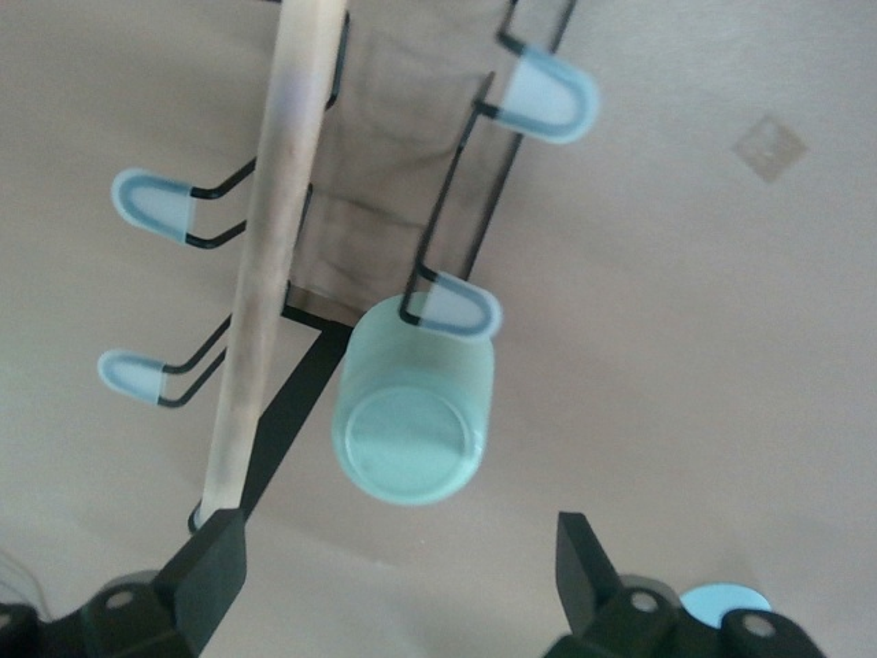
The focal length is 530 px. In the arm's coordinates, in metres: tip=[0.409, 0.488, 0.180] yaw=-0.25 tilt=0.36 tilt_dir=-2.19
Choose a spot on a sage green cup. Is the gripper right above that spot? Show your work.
Sage green cup: pixel (411, 417)
Going straight down, the gripper lands at: (422, 461)
Offset right in the picture ~ -0.004 m
Offset up in the picture ~ 0.016 m
Picture right, in the arm's axes = (cos(yaw), sin(yaw)) = (cos(-0.25), sin(-0.25)) = (0.969, -0.247)
Picture up, in the arm's axes = (-sin(yaw), cos(yaw)) = (0.247, 0.969)
Move = offset right * picture right + offset up * picture up = -0.004 * (0.969, -0.247) + 0.016 * (0.247, 0.969) = (0.000, 0.016) m
Target = tip + move = (0.409, 0.488) + (0.000, 0.016) = (0.409, 0.504) m
Length of the move = sqrt(0.000**2 + 0.016**2) = 0.016 m
Lined up (within 0.02 m)? 0.016 < 0.02, so yes
